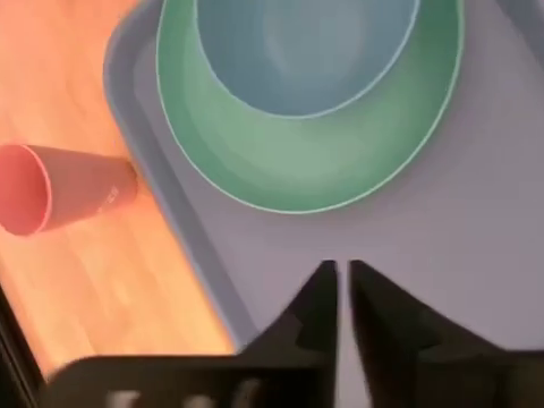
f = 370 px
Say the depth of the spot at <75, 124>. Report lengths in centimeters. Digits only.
44.1
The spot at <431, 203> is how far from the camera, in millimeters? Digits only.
284
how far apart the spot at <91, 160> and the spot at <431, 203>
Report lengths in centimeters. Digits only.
31.2
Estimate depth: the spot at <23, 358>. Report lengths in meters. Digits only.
0.523
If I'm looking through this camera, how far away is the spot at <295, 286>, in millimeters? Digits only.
345
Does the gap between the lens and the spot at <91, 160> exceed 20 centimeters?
yes
